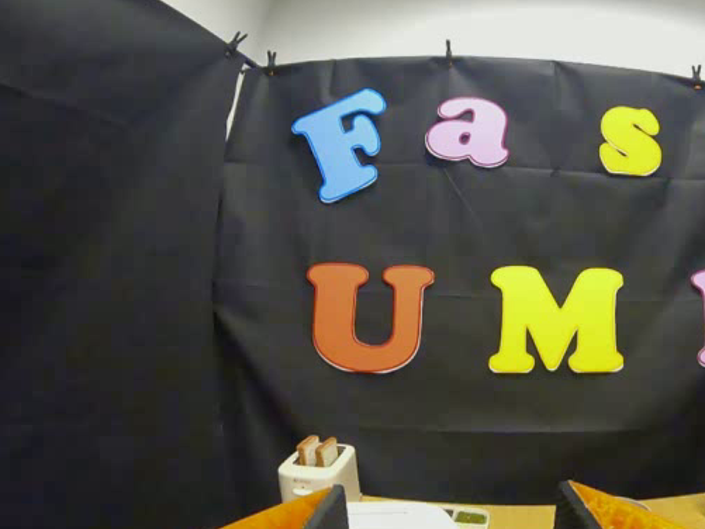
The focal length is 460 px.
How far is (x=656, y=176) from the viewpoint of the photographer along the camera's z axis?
3.021ft

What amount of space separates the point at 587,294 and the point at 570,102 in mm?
600

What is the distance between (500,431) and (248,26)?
1.944 meters

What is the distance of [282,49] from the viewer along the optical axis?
168.4cm

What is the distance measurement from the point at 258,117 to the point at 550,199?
84.9cm

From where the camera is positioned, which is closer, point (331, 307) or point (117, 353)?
point (117, 353)

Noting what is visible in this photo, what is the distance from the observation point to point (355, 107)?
3.874 feet

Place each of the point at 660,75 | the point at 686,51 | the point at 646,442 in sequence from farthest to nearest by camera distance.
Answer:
the point at 686,51, the point at 660,75, the point at 646,442

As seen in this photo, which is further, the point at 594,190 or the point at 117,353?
the point at 594,190

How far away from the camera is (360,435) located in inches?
39.70

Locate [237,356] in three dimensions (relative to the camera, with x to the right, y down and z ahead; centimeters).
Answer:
(-30.9, 26.1, 112.3)

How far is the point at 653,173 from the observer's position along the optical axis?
3.033 feet

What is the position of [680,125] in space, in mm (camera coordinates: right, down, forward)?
(838, -453, 911)

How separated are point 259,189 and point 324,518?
3.746ft

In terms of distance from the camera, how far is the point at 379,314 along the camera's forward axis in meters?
1.070

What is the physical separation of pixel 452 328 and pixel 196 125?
0.876 m

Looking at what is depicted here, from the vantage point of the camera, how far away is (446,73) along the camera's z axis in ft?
3.784

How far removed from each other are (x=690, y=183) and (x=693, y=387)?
592mm

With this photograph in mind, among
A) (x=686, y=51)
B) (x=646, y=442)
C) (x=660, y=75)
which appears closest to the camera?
(x=646, y=442)

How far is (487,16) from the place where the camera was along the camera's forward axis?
1489 mm

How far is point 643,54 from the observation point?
3.644 ft

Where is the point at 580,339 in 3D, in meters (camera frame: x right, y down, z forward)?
(0.524, 0.198, 0.930)
